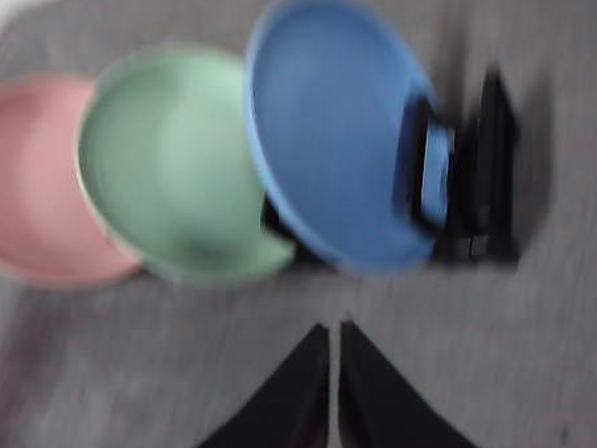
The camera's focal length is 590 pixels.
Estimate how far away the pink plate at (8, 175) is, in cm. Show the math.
True size ≈ 19.0 cm
Edge pixels: (4, 85), (54, 286)
Size in the image = √((54 − 4)² + (286 − 85)²) = 207 px
Distance from the camera = focal length × true size / size in the image = 590 × 19.0 / 207 = 54.2 cm
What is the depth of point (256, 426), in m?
0.082
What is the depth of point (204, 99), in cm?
50.3
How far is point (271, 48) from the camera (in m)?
0.359
